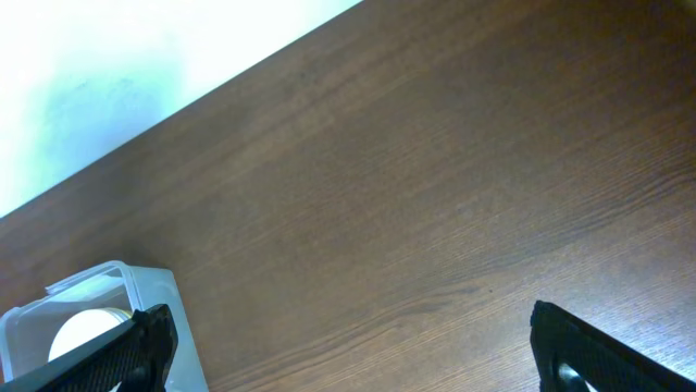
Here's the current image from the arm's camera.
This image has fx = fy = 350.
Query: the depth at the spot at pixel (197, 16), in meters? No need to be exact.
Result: About 0.43 m
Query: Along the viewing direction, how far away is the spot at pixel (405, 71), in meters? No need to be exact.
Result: About 0.48 m
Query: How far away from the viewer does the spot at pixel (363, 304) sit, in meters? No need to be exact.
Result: About 0.43 m
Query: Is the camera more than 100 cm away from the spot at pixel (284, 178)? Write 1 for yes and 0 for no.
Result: 0
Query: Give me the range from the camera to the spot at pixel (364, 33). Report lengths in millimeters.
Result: About 503 mm
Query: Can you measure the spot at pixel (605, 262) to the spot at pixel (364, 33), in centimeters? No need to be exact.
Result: About 42 cm
